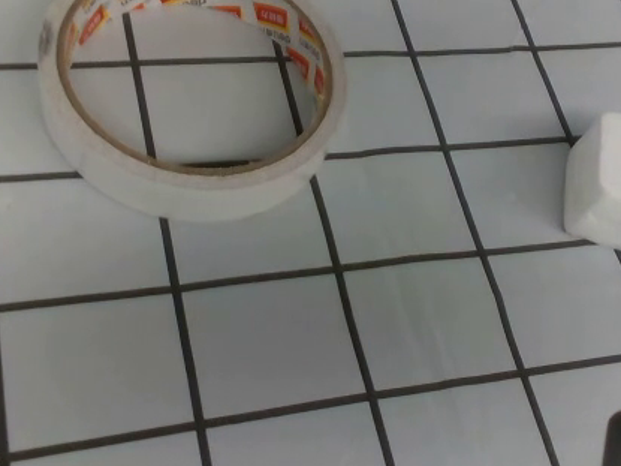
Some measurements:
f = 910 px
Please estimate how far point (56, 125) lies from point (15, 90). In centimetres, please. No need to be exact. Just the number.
3
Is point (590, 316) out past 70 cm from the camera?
no
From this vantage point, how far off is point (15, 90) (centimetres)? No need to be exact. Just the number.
29
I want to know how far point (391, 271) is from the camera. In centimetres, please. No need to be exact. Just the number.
29
